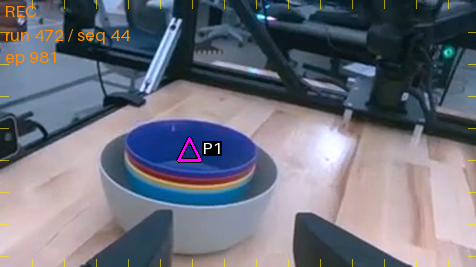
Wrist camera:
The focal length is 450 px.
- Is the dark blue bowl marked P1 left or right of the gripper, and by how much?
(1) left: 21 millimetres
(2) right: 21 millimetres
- 1
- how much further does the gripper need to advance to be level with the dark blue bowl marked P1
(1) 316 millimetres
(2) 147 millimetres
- 1
